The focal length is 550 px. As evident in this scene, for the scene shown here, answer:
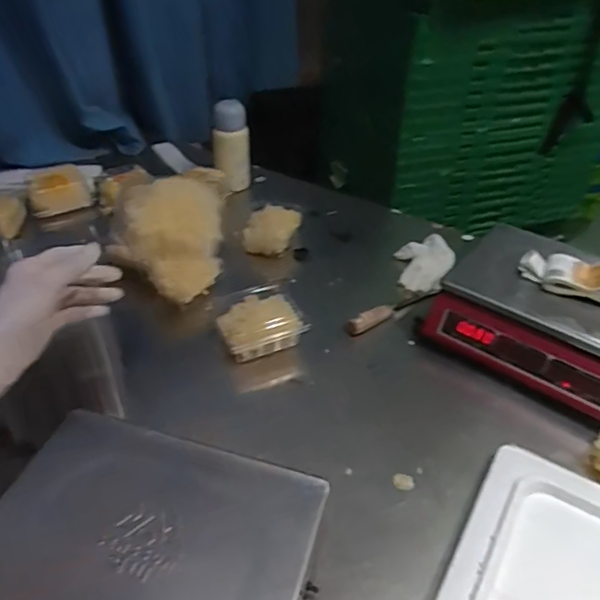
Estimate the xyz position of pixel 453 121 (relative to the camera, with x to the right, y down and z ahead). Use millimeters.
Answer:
(318, -370, 1135)

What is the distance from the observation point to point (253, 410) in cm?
77.2

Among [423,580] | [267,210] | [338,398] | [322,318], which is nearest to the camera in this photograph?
[423,580]

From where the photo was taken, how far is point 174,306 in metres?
0.884

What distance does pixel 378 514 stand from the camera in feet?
2.086

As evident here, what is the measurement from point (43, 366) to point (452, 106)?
0.903m

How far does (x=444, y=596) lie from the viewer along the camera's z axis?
538mm

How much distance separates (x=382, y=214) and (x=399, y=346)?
0.380 meters

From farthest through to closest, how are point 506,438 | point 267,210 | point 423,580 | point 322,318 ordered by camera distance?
point 267,210
point 322,318
point 506,438
point 423,580

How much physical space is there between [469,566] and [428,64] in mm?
844

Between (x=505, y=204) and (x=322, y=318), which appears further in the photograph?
(x=505, y=204)

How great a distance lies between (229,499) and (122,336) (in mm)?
391

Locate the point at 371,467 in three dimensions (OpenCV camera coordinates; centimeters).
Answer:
(8.8, 20.6, 67.6)

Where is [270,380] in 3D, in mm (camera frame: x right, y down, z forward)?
(-44, 119, 810)

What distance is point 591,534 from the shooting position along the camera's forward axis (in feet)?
1.936

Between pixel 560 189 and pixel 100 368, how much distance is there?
46.53 inches

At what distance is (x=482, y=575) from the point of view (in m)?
0.551

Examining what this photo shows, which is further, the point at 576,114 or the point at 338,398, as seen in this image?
the point at 576,114

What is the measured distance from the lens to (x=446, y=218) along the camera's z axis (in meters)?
1.275

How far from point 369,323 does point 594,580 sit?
44.4cm

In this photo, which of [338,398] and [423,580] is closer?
[423,580]

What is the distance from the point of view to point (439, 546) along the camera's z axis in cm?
60.0

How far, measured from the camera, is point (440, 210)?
1.251m
